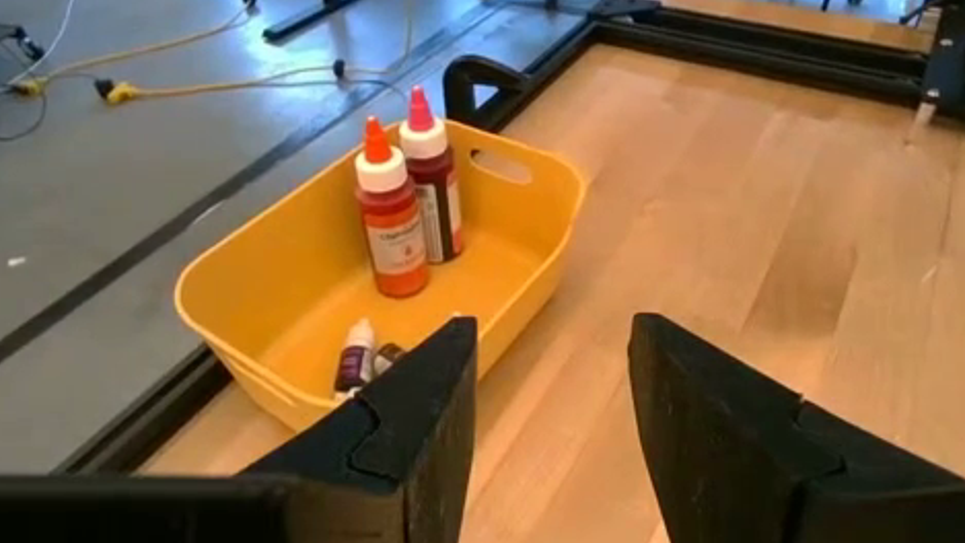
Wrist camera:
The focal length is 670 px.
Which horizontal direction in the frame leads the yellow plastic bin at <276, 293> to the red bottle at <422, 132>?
Right
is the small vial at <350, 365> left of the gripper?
Yes
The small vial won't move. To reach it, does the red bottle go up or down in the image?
Down
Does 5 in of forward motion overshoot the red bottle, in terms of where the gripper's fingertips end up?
No
